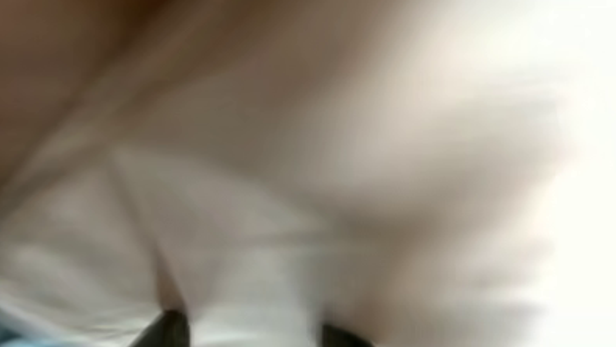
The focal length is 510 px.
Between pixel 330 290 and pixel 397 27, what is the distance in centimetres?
5.3

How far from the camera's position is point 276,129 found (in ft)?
0.234

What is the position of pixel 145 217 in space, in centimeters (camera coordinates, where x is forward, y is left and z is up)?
(8.4, 2.8, -0.7)

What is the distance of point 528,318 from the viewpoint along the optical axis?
3.79 inches

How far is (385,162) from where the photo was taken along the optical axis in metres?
0.074

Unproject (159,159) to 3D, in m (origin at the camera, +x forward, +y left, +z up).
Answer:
(0.075, 0.023, 0.002)

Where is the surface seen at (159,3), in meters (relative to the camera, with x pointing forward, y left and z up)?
(0.059, 0.018, 0.021)

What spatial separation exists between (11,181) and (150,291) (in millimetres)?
34

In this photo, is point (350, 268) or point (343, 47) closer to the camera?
point (343, 47)

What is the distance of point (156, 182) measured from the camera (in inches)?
3.09

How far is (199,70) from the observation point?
6.6 cm

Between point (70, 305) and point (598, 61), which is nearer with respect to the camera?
point (598, 61)

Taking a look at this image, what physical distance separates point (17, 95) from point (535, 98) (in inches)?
2.72

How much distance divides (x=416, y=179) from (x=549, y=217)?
2.1cm

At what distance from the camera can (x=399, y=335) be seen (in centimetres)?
10.1

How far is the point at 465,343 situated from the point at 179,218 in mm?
60

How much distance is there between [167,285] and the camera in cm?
9.6

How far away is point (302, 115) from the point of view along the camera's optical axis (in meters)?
0.070

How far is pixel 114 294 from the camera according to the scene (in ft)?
0.319

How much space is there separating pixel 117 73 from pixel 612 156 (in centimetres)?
6.8

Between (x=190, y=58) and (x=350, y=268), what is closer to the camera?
(x=190, y=58)
